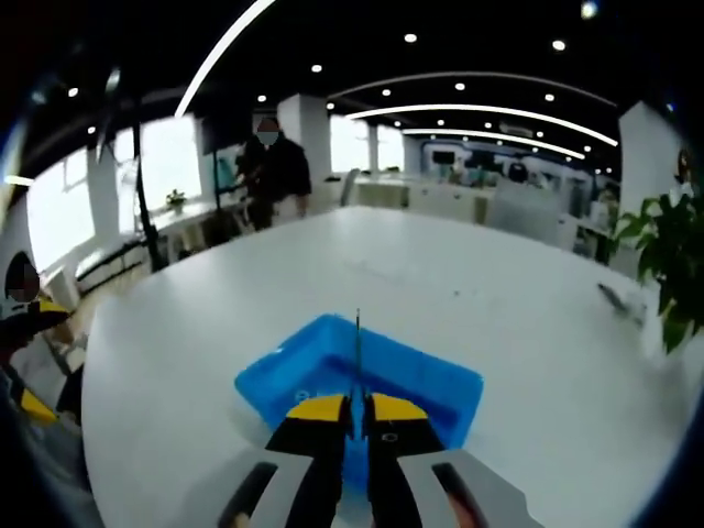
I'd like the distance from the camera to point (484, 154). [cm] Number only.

394.0

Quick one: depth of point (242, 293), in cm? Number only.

39.7

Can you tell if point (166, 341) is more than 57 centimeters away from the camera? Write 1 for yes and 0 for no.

0

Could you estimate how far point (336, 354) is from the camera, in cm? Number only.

24.8

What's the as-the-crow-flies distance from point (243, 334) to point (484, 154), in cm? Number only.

546.1

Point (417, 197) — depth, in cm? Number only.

255.4

